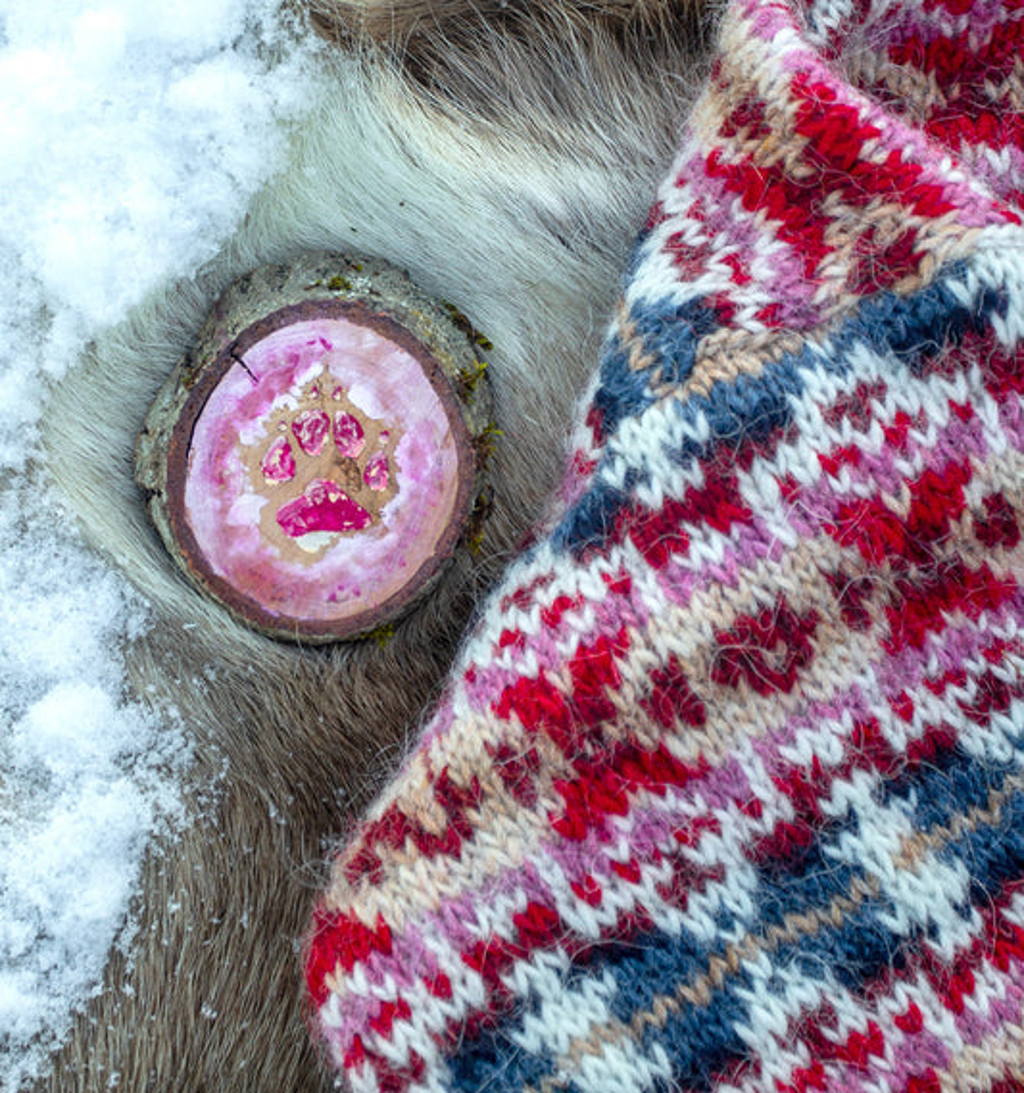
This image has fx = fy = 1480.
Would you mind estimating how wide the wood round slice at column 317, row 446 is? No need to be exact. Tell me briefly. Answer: Roughly 64mm.
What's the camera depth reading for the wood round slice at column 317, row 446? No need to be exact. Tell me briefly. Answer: 244mm from the camera.
